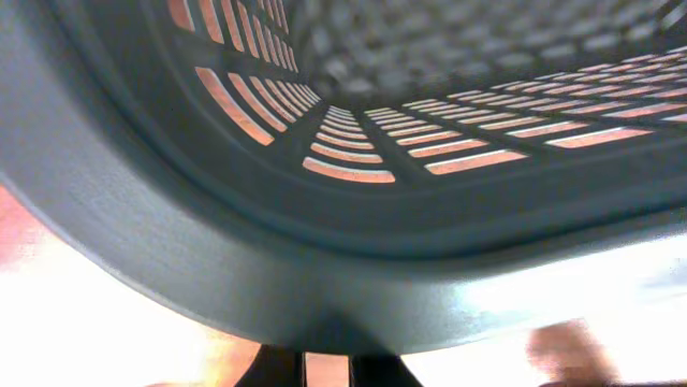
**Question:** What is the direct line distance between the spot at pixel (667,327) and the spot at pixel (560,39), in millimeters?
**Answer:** About 352mm

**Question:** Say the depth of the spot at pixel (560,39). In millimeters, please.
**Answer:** About 295mm

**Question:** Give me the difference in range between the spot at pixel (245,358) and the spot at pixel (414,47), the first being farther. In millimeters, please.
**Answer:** About 82mm

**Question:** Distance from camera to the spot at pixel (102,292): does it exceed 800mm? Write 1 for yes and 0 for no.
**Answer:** 0

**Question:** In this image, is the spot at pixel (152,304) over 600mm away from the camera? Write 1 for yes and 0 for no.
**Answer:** 0

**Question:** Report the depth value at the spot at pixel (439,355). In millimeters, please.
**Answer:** About 386mm

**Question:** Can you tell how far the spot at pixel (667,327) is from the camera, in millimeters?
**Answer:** About 394mm

